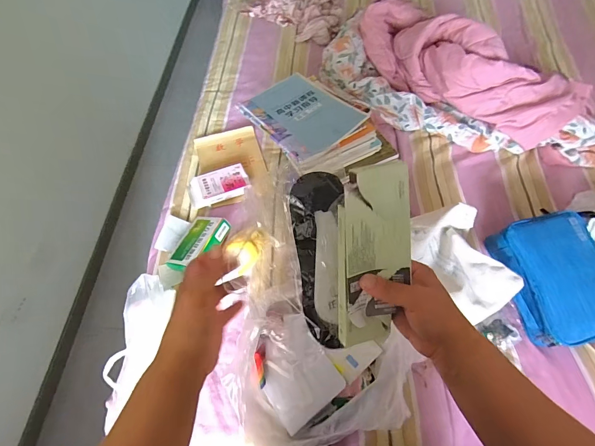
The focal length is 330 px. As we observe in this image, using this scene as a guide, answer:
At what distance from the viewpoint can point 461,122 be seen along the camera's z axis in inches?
40.15

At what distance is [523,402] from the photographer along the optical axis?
0.28m

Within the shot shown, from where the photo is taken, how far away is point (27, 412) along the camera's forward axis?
3.738 ft

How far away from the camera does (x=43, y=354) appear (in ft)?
3.96

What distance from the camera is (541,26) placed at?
4.318 feet

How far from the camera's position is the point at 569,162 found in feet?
3.13

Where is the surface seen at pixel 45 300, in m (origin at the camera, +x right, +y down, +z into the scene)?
(-0.921, 0.284, 1.215)

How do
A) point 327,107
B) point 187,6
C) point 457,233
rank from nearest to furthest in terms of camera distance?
point 457,233
point 327,107
point 187,6

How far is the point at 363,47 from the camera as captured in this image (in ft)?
3.69

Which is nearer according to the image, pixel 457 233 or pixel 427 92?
pixel 457 233

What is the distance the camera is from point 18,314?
43.21 inches

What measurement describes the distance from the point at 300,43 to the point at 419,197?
76.9 cm

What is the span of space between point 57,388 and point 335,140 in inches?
53.64

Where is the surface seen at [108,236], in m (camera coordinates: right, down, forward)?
(-0.857, 0.061, 1.504)

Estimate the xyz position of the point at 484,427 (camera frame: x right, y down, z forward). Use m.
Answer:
(0.166, 0.183, 0.298)

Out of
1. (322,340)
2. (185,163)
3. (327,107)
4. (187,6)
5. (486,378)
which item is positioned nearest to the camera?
(486,378)

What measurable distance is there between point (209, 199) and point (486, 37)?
0.91 m

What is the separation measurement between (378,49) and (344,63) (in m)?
0.17

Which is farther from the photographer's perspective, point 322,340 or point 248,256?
point 248,256

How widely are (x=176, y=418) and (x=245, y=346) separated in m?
0.27

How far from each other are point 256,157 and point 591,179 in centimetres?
96.2

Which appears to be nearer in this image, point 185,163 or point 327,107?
point 327,107

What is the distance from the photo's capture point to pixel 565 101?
2.979ft
